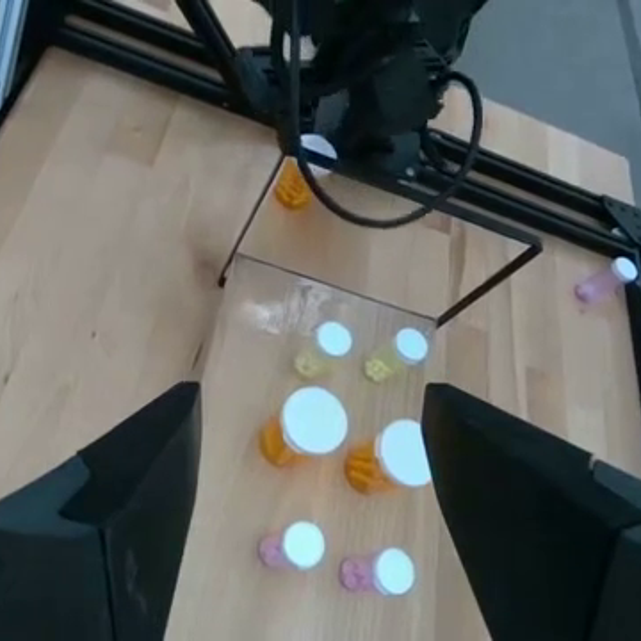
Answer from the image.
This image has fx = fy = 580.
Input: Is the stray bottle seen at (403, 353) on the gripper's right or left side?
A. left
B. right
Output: B
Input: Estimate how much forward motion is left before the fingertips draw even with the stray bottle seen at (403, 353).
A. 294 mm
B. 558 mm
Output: A
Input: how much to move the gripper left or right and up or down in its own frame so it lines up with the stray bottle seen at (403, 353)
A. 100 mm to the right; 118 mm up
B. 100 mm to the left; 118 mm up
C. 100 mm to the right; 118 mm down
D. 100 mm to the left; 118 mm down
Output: C
